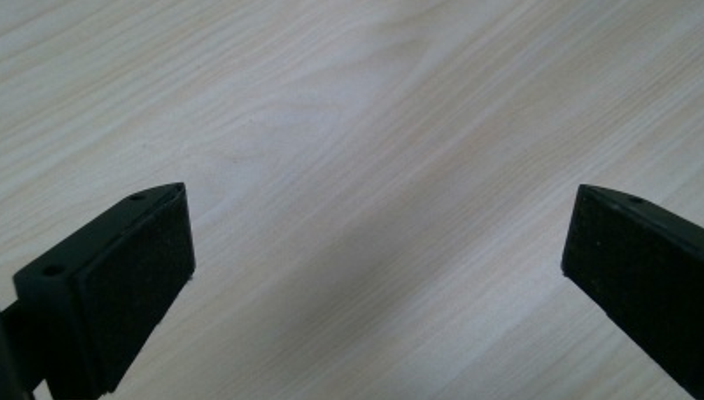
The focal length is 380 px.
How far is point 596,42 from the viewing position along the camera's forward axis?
19.4cm

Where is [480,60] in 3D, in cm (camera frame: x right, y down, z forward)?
(6.5, -7.0, 19.1)

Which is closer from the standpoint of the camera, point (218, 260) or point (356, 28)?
point (218, 260)

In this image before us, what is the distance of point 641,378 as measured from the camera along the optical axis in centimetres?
16.4

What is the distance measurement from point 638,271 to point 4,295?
0.755 feet

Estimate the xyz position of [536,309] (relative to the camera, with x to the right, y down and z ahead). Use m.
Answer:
(0.082, 0.049, 0.169)

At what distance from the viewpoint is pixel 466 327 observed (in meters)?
0.17

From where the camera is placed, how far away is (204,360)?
16.3 cm

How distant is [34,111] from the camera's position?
0.18 metres

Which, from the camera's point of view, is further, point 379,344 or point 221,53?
point 221,53

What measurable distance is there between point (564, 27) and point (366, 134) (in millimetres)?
120

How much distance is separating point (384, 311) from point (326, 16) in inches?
5.83

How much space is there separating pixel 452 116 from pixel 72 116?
0.18m

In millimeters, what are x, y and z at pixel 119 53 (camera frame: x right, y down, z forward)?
(-116, -73, 189)

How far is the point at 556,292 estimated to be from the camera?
0.17m

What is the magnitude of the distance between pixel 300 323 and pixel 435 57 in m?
0.14

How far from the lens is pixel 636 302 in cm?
7.4

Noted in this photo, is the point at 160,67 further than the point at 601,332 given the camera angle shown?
Yes

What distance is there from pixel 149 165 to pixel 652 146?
24.3 centimetres

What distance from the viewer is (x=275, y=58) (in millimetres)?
189

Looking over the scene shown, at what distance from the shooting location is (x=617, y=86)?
0.19 meters
